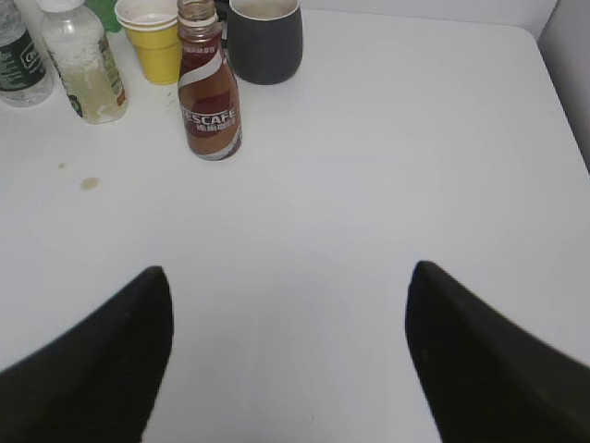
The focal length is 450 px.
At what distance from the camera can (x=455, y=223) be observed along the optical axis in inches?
16.50

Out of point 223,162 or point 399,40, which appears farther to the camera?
point 399,40

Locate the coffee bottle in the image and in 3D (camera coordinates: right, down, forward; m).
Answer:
[208,92], at (-0.075, -0.113, 0.394)

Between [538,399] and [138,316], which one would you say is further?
[138,316]

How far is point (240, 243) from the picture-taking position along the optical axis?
1.315ft

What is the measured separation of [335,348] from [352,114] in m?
0.267

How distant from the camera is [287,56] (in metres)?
0.509

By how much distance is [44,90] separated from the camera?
496 mm

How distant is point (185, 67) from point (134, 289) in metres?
0.324

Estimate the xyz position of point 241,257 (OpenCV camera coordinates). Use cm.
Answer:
(-4.6, 3.1, 39.3)

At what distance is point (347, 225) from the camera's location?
1.361ft

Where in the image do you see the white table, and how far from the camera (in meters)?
(387, 166), 0.457 meters

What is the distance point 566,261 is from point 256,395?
287mm

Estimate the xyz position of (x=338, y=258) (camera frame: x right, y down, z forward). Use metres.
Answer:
(0.038, 0.032, 0.394)

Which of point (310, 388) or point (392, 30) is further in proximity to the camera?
point (392, 30)

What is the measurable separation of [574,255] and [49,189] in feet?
1.582

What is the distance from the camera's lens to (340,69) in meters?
0.550

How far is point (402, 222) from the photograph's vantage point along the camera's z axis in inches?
16.44

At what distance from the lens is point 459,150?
1.552 feet
